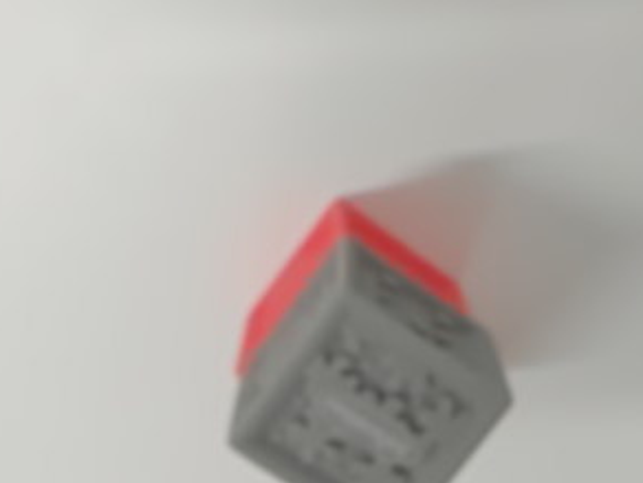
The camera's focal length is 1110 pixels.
[request] What's the distance between the point at column 29, row 325 and the point at column 53, row 60 (metres)?
[reply] About 0.093 meters.
[request] In the actual world, the point at column 205, row 349 is how far from the point at column 199, row 212 (metres)?
[reply] About 0.050 meters.
[request] The point at column 117, row 210 and the point at column 100, row 102: distance (metres)?
[reply] About 0.037 meters.
[request] Estimate the distance from the camera to the point at column 100, row 102. Give it in metres.
[reply] About 0.372 meters.
[request] Say the depth of the point at column 29, row 325. Give it in metres.
[reply] About 0.394 meters.
[request] Give me the depth of the point at column 205, row 349. Give it in metres.
[reply] About 0.395 meters.
